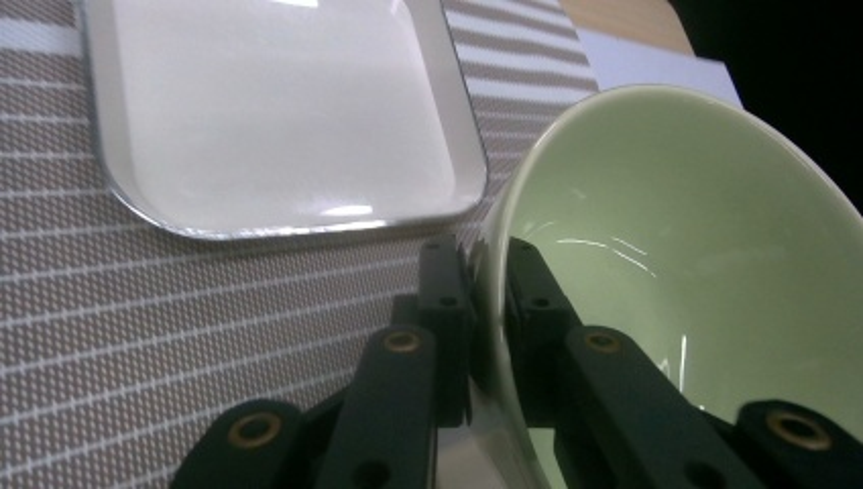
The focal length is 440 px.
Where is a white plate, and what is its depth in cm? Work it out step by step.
Pixel: (285, 125)
Edge pixels: (98, 119), (473, 119)
Span in the image = 473 - 98 = 375 px
True span ≈ 15.3 cm
Depth = focal length * true span / span in the image = 440 * 15.3 / 375 = 18.0 cm
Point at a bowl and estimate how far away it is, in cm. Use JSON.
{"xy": [693, 229], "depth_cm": 13.7}
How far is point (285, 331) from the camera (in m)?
0.158
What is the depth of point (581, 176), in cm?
14.3
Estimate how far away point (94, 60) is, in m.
0.151
